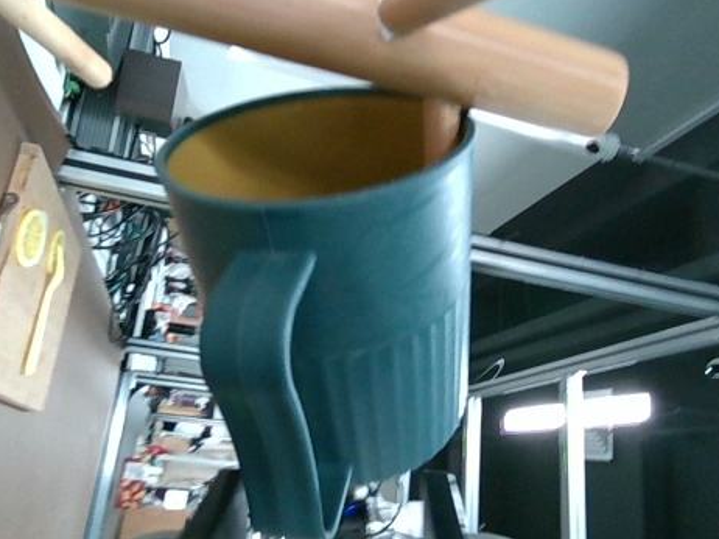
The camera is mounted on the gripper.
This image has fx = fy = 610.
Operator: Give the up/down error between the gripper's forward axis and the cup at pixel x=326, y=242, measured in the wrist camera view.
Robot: Nudge it 0.072 m up.
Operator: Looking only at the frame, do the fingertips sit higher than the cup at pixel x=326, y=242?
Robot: No.
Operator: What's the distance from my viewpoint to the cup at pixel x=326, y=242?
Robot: It's 0.125 m away.
